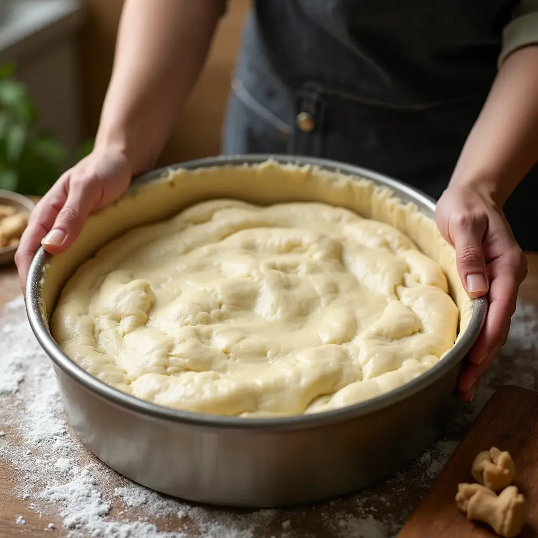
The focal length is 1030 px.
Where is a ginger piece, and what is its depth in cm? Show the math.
Location: (493, 468)
Opposite edges: (473, 462), (513, 476)
Size in the image = √((513 - 473)² + (476 - 462)²) = 42 px
Actual size ≈ 2.9 cm
Distance = focal length × actual size / size in the image = 1030 × 2.9 / 42 = 71.1 cm
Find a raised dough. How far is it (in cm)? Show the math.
Location: (258, 309)
Opposite edges: (54, 312), (455, 306)
Size in the image = √((455 - 54)² + (312 - 306)²) = 401 px
Actual size ≈ 32.3 cm
Distance = focal length × actual size / size in the image = 1030 × 32.3 / 401 = 83.0 cm
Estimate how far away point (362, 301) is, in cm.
85.3
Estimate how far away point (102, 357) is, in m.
0.777
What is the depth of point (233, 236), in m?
0.928
